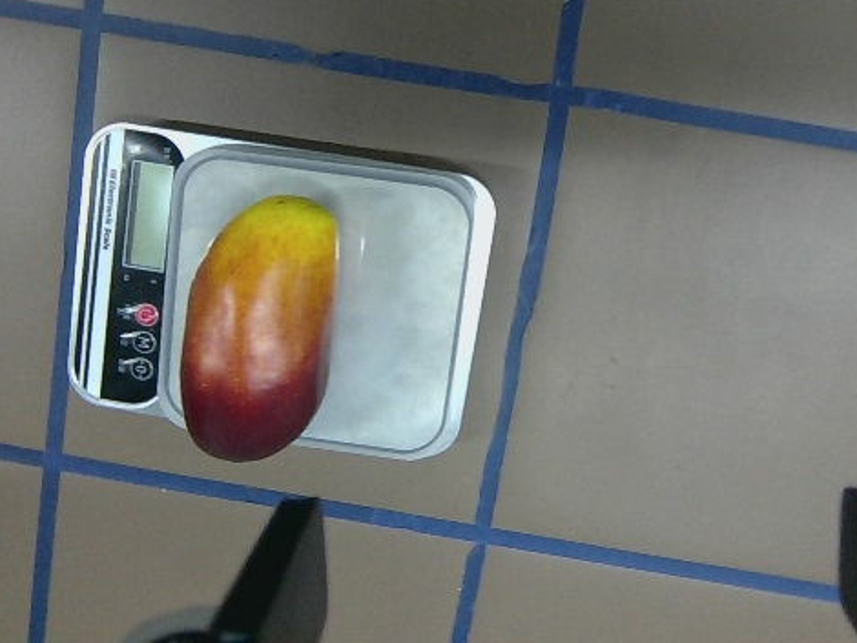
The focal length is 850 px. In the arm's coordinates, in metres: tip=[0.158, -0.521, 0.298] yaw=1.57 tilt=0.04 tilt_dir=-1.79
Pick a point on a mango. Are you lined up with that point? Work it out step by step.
Mango: pixel (263, 283)
Going straight down, the gripper lands at: (557, 260)
Gap right in the picture ≈ -0.127 m
Gap up in the picture ≈ 0.007 m (measured in the arm's xy plane; from this camera angle, the point appears below the landing spot)
Picture right, in the arm's axes = (cos(yaw), sin(yaw)) = (cos(1.57), sin(1.57)) = (0.001, 1.000)
Picture up, in the arm's axes = (-sin(yaw), cos(yaw)) = (-1.000, 0.001)
Move = gap right × picture right + gap up × picture up = -0.127 × (0.001, 1.000) + 0.007 × (-1.000, 0.001) = (-0.007, -0.127) m
Goal = tip + move = (0.158, -0.521) + (-0.007, -0.127) = (0.151, -0.648) m
Distance to move = √((-0.007)² + (-0.127)²) = 0.127 m
Lined up (within 0.02 m)? 0.127 ≥ 0.02, so no
